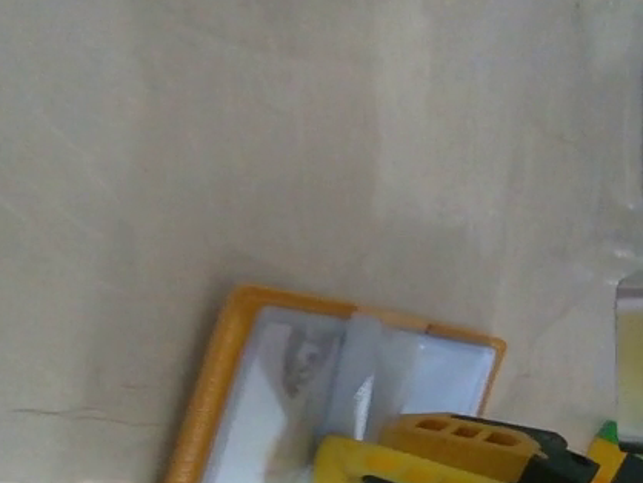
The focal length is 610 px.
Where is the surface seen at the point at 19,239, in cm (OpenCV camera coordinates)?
(-6.4, -0.1, 12.4)

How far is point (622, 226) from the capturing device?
1.139 ft

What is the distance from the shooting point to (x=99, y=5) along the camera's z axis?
0.127m

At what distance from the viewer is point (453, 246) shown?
0.237 metres

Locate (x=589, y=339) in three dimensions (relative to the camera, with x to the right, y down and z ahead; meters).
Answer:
(0.154, 0.057, 0.355)

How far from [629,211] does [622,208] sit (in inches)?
0.42

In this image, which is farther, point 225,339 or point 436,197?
point 436,197

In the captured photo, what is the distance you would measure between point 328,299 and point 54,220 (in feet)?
0.301

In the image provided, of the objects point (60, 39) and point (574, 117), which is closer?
point (60, 39)

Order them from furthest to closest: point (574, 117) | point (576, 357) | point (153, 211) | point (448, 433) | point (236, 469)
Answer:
point (576, 357) > point (574, 117) > point (448, 433) > point (236, 469) > point (153, 211)

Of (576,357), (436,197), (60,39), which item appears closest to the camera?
(60,39)

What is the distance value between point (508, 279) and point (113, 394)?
0.186 meters

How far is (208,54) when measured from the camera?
5.80 inches

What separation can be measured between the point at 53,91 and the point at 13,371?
62 millimetres

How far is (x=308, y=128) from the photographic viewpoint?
17.4 cm

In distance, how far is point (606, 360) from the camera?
381 millimetres

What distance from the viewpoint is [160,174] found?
14.5cm

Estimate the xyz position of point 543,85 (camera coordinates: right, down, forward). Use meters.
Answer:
(0.089, -0.062, 0.256)

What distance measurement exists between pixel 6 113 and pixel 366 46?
0.342 feet

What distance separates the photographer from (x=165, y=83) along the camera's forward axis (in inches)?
5.55

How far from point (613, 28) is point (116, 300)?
25.3 cm

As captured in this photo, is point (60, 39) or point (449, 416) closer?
point (60, 39)

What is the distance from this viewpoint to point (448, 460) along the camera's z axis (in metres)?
0.190
